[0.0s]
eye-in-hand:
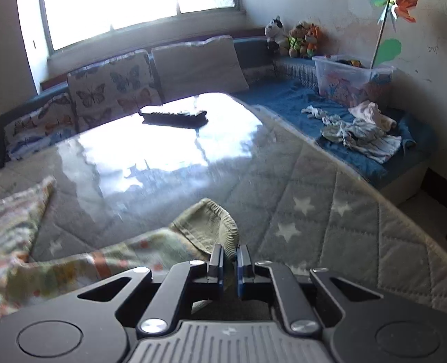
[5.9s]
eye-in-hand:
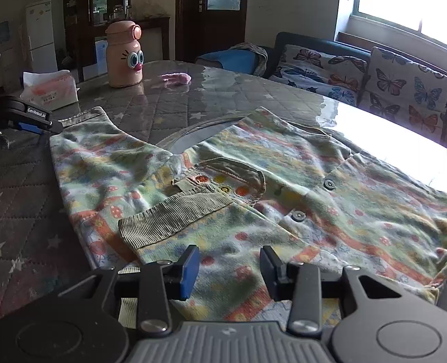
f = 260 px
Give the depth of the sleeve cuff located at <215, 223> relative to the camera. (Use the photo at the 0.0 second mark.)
Depth: 18.1 cm.

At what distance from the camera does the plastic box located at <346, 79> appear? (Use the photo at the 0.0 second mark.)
Somewhere near 115.5 cm.

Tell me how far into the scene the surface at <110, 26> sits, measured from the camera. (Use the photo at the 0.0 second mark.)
Approximately 207.2 cm.

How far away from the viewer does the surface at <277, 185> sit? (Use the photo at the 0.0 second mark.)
Depth: 27.5 cm.

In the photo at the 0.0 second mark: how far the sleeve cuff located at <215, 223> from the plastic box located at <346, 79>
I'd say 129.7 cm.

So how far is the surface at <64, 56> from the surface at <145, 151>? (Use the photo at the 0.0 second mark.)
Around 236.5 cm.

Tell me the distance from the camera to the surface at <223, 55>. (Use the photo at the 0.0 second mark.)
About 169.5 cm from the camera.

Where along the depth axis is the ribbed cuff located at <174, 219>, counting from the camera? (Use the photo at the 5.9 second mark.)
Roughly 19.5 cm from the viewpoint.

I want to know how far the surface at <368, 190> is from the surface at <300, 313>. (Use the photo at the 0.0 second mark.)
It comes to 23.0 cm.

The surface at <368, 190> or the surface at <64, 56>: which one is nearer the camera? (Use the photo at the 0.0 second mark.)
Pretty sure it's the surface at <368, 190>.

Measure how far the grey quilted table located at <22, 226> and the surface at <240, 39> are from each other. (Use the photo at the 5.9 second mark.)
About 240.9 cm, straight-line.

